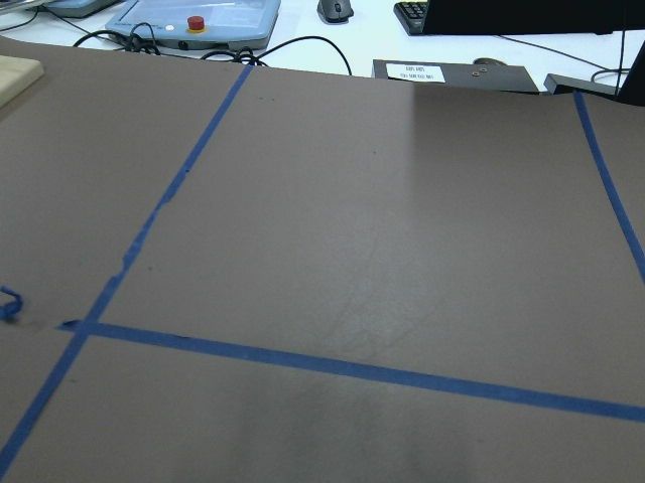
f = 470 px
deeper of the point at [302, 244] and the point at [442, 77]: the point at [442, 77]
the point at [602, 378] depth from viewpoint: 306 millimeters
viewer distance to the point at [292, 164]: 452 millimeters
